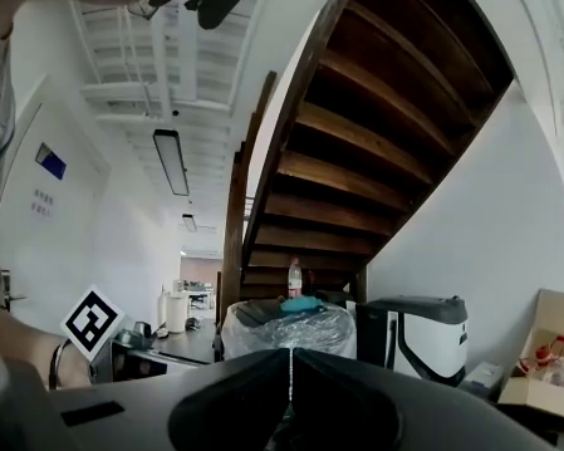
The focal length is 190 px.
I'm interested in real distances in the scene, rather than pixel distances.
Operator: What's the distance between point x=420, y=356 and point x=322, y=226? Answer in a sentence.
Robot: The direct distance between point x=420, y=356 and point x=322, y=226 works out to 110.7 centimetres.
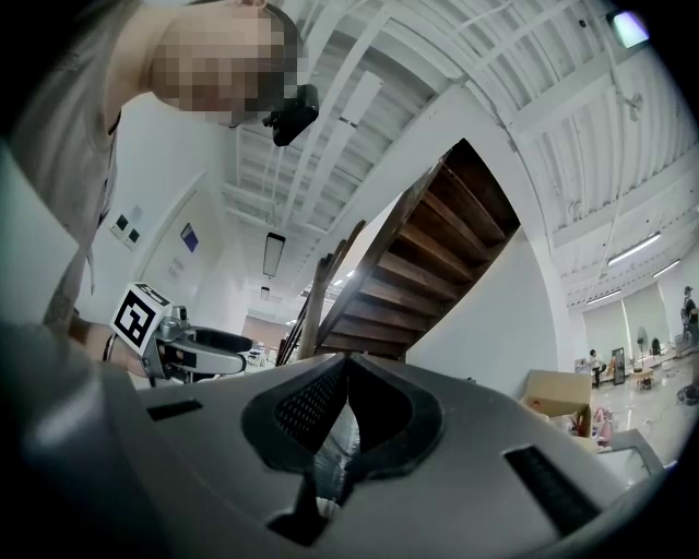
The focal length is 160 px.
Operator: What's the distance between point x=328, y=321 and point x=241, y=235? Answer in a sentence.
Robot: The direct distance between point x=328, y=321 and point x=241, y=235 works out to 185.3 centimetres.
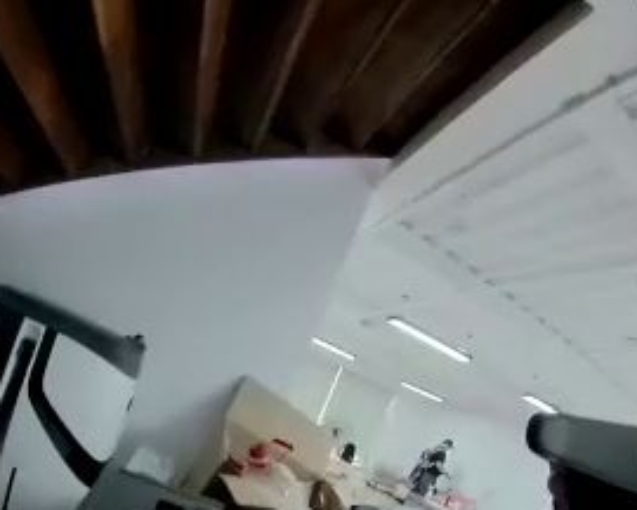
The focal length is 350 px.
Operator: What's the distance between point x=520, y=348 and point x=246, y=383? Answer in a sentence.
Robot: The direct distance between point x=520, y=348 and point x=246, y=383 works out to 305.2 centimetres.
